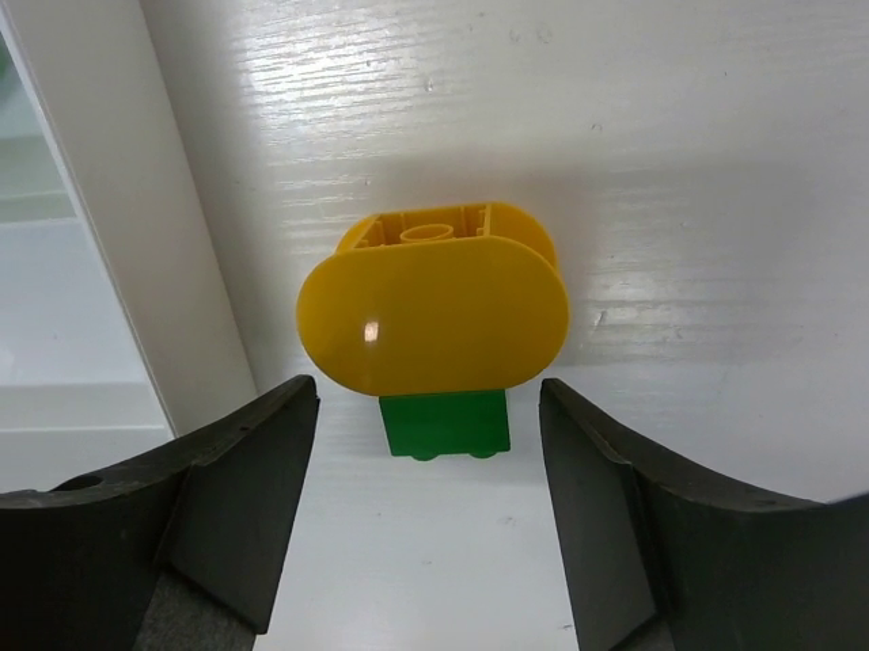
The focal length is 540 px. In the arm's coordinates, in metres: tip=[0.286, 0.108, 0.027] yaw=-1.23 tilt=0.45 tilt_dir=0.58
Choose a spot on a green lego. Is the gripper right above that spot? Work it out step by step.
Green lego: pixel (446, 423)
Where the gripper would land: (425, 389)
Offset right in the image ≈ 0.007 m
Offset up in the image ≈ 0.003 m
Image right, in the arm's axes = (cos(yaw), sin(yaw)) = (cos(-1.23), sin(-1.23)) = (0.334, -0.942)
Image up, in the arm's axes = (-sin(yaw), cos(yaw)) = (0.942, 0.334)
Move = offset right × image right + offset up × image up = 0.007 × (0.334, -0.942) + 0.003 × (0.942, 0.334) = (0.005, -0.006) m
Target = tip + move = (0.286, 0.108) + (0.005, -0.006) = (0.291, 0.102) m
Length of the move = √(0.005² + (-0.006)²) = 0.008 m
Lined up (within 0.02 m)? 0.008 < 0.02, so yes
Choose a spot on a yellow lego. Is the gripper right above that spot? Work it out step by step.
Yellow lego: pixel (432, 315)
Where the gripper would land: (425, 389)
Offset right in the image ≈ 0.006 m
Offset up in the image ≈ 0.034 m
Image right, in the arm's axes = (cos(yaw), sin(yaw)) = (cos(-1.23), sin(-1.23)) = (0.334, -0.942)
Image up, in the arm's axes = (-sin(yaw), cos(yaw)) = (0.942, 0.334)
Move = offset right × image right + offset up × image up = 0.006 × (0.334, -0.942) + 0.034 × (0.942, 0.334) = (0.034, 0.006) m
Target = tip + move = (0.286, 0.108) + (0.034, 0.006) = (0.320, 0.114) m
Length of the move = √(0.034² + 0.006²) = 0.035 m
Lined up (within 0.02 m)? 0.035 ≥ 0.02, so no
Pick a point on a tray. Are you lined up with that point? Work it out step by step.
Tray: pixel (97, 204)
Where the gripper would land: (425, 389)
Offset right in the image ≈ -0.064 m
Offset up in the image ≈ 0.057 m
Image right, in the arm's axes = (cos(yaw), sin(yaw)) = (cos(-1.23), sin(-1.23)) = (0.334, -0.942)
Image up, in the arm's axes = (-sin(yaw), cos(yaw)) = (0.942, 0.334)
Move = offset right × image right + offset up × image up = -0.064 × (0.334, -0.942) + 0.057 × (0.942, 0.334) = (0.032, 0.079) m
Target = tip + move = (0.286, 0.108) + (0.032, 0.079) = (0.318, 0.187) m
Length of the move = √(0.032² + 0.079²) = 0.085 m
Lined up (within 0.02 m)? 0.085 ≥ 0.02, so no
